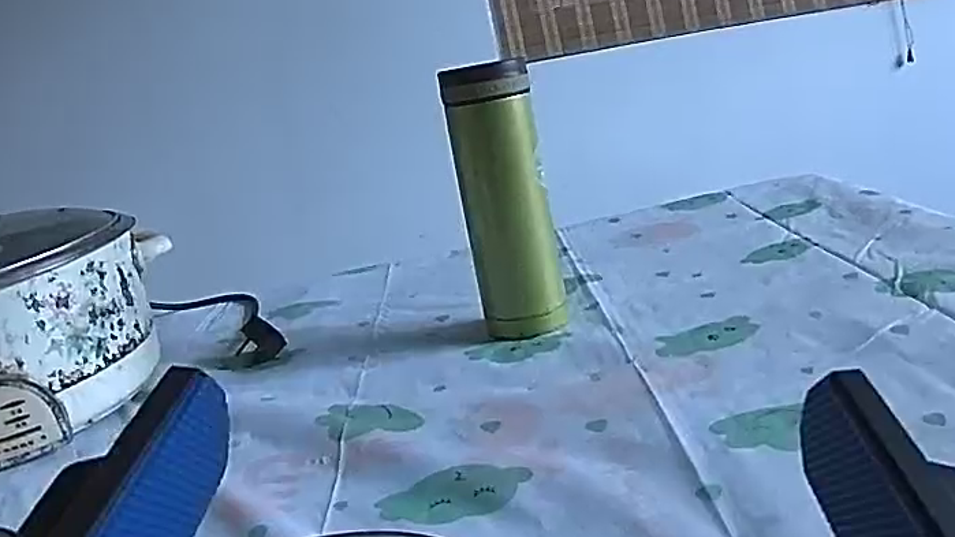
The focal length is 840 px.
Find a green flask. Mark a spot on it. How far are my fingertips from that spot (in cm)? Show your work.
Where the fingertips would meet: pixel (517, 382), depth ≈ 12.9 cm
Green flask: pixel (506, 198), depth ≈ 55.8 cm
Forward = object depth − fingertip depth = 55.8 − 12.9 = 42.9 cm
Right of the fingertips ≈ -0.4 cm
Down from the fingertips ≈ -0.5 cm
Distance = √(forward² + right² + down²) = √(42.9² + (-0.4)² + (-0.5)²) = 42.9 cm
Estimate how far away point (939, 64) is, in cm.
198.7
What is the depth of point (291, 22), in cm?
186.7
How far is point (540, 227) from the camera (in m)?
0.567
